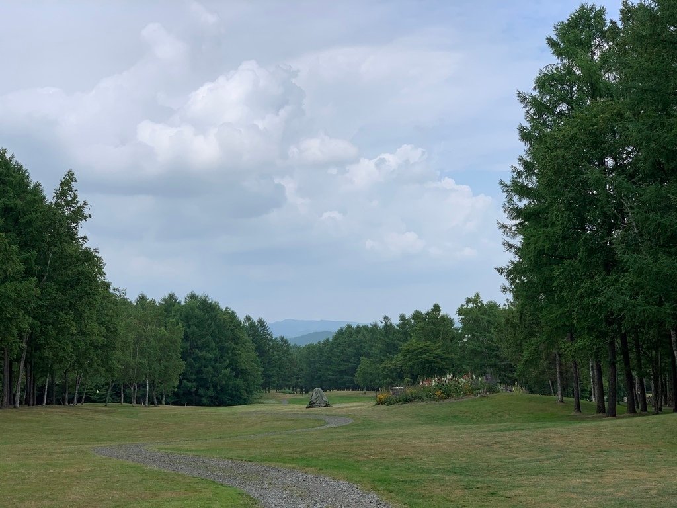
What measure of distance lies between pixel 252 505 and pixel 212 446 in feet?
40.6

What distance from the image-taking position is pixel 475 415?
3591 centimetres

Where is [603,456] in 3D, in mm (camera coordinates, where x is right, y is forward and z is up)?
(7357, 18250, -5598)

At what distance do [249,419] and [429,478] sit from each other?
2872cm

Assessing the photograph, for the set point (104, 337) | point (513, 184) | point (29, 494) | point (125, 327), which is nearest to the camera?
point (29, 494)

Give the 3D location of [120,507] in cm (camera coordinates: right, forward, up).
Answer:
(-404, 1223, -470)

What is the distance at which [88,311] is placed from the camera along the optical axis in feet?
146

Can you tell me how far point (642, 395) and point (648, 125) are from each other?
16870 millimetres

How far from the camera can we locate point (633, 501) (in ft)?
38.2

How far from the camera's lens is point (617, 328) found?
28.3 m

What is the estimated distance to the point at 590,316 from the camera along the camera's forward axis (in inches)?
1088

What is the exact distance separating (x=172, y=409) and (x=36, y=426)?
94.2 feet

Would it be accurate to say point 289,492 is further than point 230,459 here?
No

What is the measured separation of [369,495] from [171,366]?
66.5m

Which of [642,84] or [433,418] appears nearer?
[642,84]

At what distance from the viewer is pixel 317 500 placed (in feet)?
41.8

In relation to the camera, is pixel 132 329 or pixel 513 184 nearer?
pixel 513 184

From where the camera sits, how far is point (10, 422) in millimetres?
34594

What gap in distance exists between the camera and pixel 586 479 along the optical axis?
14.6m

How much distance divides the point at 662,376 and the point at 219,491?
34.1m

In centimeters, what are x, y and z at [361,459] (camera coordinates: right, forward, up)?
(65, 1880, -586)

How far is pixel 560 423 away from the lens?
28391 mm

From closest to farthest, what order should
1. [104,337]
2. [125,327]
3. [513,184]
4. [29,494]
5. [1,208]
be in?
[29,494]
[513,184]
[1,208]
[104,337]
[125,327]
